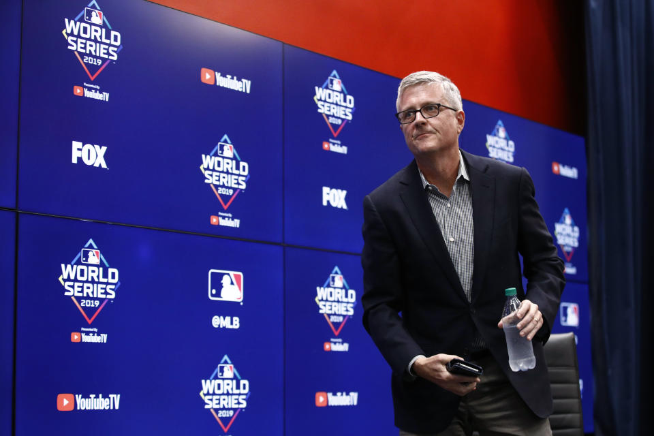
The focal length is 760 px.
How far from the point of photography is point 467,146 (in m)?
5.00

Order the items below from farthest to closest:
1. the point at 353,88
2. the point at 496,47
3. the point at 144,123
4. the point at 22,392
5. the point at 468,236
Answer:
the point at 496,47 > the point at 353,88 > the point at 144,123 > the point at 22,392 > the point at 468,236

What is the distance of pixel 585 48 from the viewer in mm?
5957

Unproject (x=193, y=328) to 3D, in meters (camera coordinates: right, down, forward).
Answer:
(-0.61, 0.51, 3.51)

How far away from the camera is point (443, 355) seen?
215 centimetres

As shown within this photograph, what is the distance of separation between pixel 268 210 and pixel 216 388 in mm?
929

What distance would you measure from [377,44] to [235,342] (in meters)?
2.15

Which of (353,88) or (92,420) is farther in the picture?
(353,88)

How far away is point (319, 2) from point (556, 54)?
2493 millimetres

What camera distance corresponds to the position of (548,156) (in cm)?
562

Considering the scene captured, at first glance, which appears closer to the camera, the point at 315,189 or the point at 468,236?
the point at 468,236

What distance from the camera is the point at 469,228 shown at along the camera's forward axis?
8.14 feet

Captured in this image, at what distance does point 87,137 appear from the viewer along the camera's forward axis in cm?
331

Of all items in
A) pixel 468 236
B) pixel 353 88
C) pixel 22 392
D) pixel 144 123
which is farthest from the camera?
pixel 353 88

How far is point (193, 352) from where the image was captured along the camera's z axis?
11.4ft

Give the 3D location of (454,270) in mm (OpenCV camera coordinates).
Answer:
(403, 164, 2398)

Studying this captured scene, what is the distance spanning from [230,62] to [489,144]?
6.76 feet

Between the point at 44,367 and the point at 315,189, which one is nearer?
the point at 44,367

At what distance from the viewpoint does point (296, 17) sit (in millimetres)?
4348

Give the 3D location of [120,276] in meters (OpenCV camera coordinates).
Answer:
(-0.90, 0.25, 3.30)

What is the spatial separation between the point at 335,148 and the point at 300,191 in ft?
1.26

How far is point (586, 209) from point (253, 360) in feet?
10.7

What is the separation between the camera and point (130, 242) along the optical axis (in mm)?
3369
